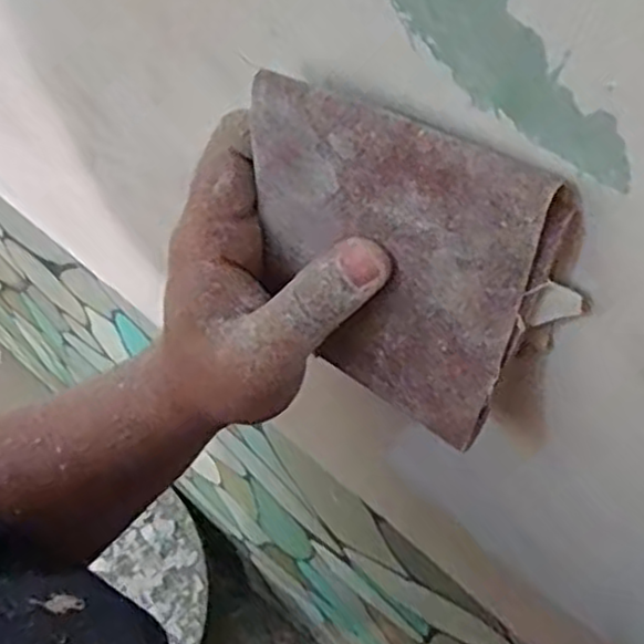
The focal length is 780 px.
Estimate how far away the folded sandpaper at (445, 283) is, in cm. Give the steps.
Endpoints: (253, 84), (587, 310)
True span ≈ 13.6 cm
Span in pixels = √((587 − 253)² + (310 − 84)²) = 403 px
Depth = focal length × true span ÷ span in pixels = 780 × 13.6 ÷ 403 = 26.3 cm
